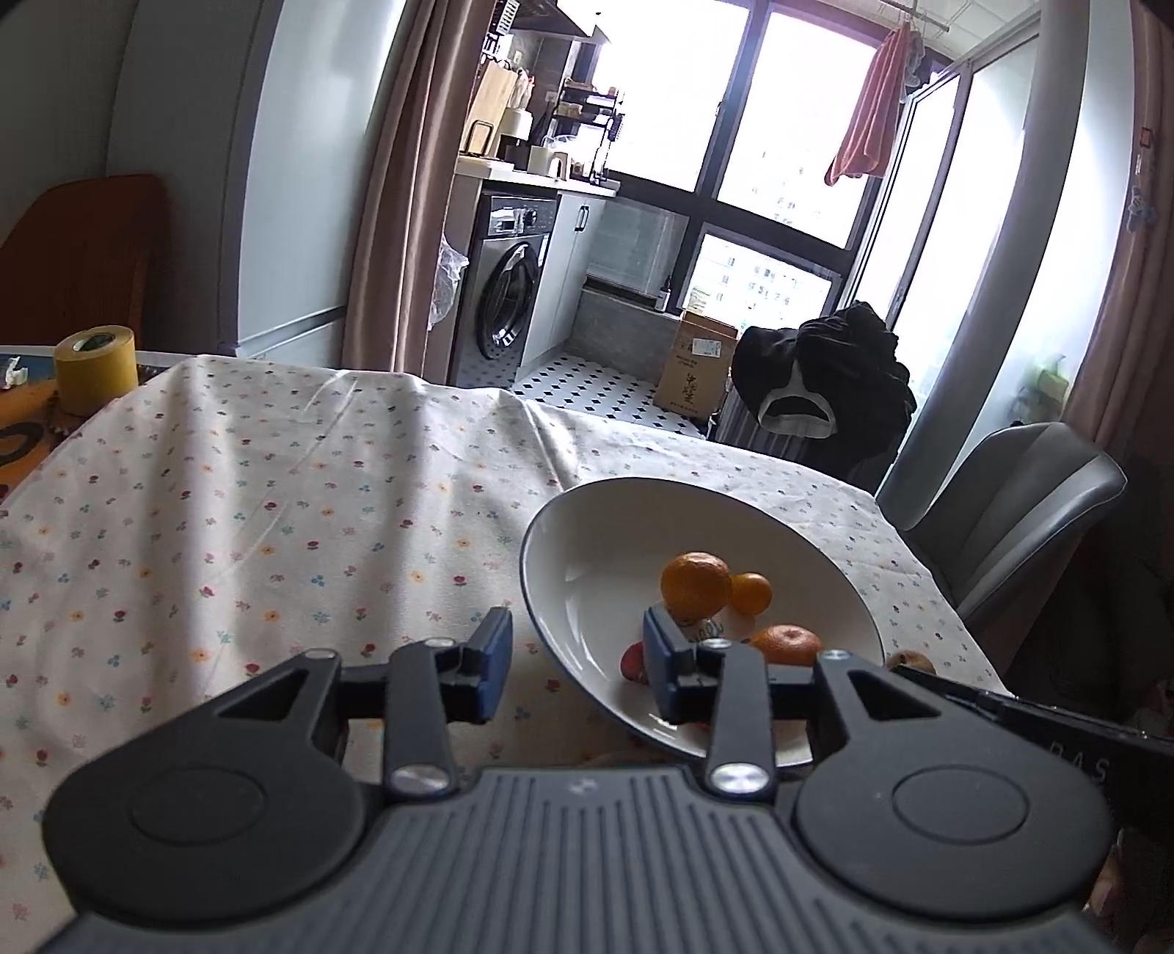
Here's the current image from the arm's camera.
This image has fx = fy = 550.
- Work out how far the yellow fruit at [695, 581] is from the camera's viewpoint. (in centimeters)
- about 27.8 cm
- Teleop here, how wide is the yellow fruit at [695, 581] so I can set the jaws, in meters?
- about 0.038 m
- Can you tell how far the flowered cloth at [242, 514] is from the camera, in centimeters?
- about 27.1 cm
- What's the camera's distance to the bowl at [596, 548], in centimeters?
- about 30.6 cm
